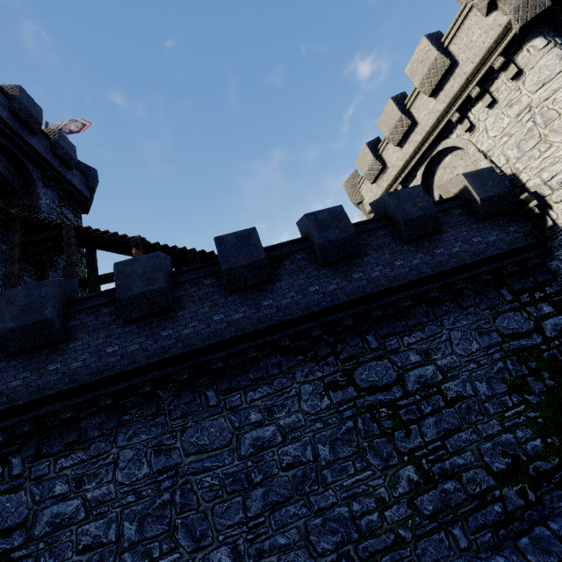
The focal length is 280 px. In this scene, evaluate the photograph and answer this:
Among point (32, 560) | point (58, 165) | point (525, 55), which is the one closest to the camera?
point (32, 560)

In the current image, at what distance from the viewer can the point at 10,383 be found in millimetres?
7375

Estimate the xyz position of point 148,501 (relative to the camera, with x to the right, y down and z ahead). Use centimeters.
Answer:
(-325, 543, 691)

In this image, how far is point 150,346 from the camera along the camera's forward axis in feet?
25.8

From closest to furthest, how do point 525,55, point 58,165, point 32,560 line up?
point 32,560 < point 525,55 < point 58,165

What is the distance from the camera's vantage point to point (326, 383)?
812cm

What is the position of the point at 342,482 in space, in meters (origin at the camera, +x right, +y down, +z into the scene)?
(1.59, 5.17, 7.20)

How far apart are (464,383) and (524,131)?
8840 mm

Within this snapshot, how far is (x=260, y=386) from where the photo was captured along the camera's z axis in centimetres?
802

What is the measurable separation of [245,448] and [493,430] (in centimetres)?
684

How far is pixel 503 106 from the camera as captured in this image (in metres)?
10.1

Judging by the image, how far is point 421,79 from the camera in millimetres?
11789

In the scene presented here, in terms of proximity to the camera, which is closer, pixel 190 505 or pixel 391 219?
pixel 190 505

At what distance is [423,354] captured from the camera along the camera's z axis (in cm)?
854

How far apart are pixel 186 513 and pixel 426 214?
10.9 metres

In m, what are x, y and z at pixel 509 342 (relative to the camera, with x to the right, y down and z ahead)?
(7.14, 1.93, 8.77)

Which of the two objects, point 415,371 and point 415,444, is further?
point 415,371

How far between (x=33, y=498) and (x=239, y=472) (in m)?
4.99

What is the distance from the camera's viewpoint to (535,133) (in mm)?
9445

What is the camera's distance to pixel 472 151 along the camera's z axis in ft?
37.1

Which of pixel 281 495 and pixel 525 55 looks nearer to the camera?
pixel 281 495

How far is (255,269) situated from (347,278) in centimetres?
290

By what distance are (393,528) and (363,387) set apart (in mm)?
3238
